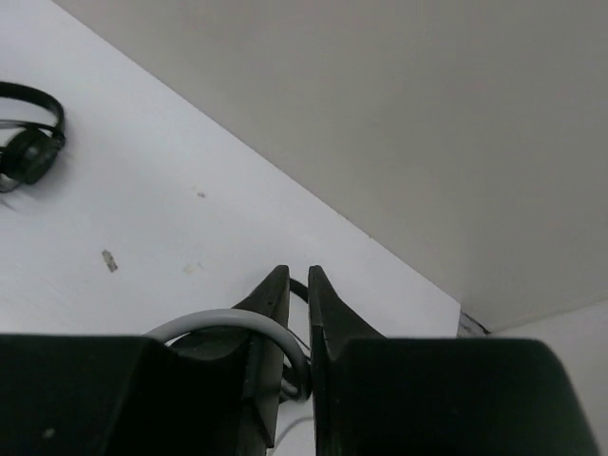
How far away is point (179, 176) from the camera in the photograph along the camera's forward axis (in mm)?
578

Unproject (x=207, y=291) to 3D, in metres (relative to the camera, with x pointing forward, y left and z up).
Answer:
(0.516, 0.145, -0.091)

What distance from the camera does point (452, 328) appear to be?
2.305 ft

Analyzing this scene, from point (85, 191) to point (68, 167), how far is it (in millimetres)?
41

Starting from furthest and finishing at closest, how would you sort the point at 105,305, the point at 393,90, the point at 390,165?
the point at 390,165 → the point at 393,90 → the point at 105,305

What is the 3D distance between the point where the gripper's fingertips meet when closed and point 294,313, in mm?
424

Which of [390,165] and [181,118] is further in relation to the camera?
[181,118]

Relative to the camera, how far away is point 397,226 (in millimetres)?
663

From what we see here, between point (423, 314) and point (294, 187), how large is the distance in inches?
13.03

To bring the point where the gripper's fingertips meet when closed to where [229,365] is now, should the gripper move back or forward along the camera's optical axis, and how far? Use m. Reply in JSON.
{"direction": "back", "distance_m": 0.099}

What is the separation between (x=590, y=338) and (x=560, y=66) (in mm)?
425

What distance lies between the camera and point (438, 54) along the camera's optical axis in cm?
43.8

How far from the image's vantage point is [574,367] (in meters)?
0.572

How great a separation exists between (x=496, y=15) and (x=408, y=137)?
0.181 m

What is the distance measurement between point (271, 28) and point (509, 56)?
0.299 m

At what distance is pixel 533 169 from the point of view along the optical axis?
0.489 meters

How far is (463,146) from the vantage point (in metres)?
0.507

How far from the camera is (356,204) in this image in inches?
26.17

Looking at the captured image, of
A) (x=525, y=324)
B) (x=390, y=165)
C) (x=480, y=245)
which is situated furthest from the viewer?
(x=525, y=324)

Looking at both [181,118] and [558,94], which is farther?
[181,118]

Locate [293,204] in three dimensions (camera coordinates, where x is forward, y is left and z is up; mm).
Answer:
(658, 34, 36)

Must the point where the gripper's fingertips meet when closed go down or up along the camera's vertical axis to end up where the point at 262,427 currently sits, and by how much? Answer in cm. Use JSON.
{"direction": "down", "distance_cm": 2.6}

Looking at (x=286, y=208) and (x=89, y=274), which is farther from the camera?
(x=286, y=208)

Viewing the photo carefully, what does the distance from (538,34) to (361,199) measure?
344 mm

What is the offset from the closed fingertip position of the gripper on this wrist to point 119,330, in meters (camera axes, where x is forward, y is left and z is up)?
(0.293, 0.225, -0.106)

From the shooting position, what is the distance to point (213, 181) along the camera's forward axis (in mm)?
603

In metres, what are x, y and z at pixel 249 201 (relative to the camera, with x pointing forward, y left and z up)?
(0.618, 0.104, 0.039)
